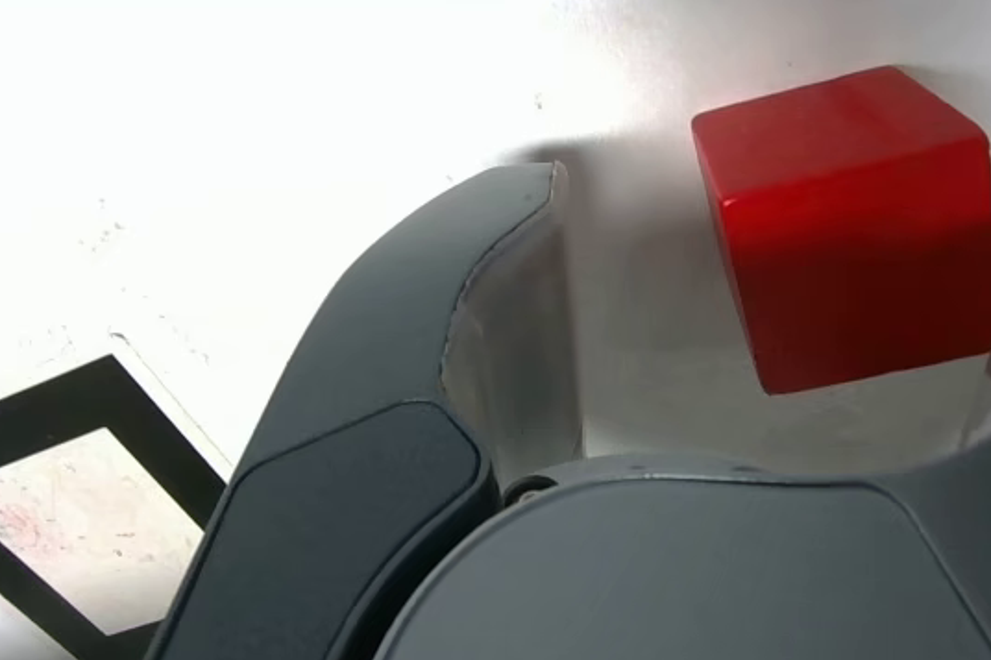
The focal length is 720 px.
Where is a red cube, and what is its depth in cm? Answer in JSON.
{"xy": [849, 182], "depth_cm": 10.7}
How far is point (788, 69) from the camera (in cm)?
14.0
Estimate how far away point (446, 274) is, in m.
0.096
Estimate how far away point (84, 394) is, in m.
0.186
